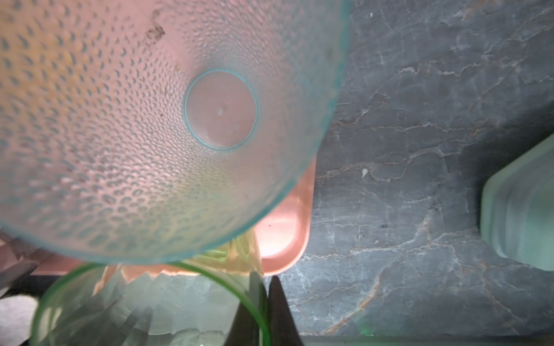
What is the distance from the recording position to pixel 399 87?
151 millimetres

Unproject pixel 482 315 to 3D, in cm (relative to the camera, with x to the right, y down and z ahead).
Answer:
(21.5, 13.1, 19.2)

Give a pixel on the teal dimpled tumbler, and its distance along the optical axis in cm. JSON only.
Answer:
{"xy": [221, 109], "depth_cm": 14.4}

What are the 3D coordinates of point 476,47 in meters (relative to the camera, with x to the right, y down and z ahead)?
(0.161, -0.090, 0.148)

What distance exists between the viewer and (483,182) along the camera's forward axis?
0.550 feet

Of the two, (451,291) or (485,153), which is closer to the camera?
(485,153)

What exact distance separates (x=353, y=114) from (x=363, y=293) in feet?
0.51

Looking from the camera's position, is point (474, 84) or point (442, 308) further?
point (442, 308)

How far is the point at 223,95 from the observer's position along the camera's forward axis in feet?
0.47

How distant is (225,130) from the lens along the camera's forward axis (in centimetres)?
14.6

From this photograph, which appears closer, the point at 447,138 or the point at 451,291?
the point at 447,138

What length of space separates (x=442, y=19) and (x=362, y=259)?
7.39 inches

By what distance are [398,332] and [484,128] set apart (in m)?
0.19

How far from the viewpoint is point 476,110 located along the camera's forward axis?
15.7 centimetres

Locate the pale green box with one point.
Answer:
(521, 210)

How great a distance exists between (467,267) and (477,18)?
19.6 centimetres

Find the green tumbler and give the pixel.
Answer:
(135,302)

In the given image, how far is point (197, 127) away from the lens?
0.14m

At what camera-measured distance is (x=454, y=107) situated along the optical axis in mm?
156

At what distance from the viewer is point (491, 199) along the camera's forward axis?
0.15 meters
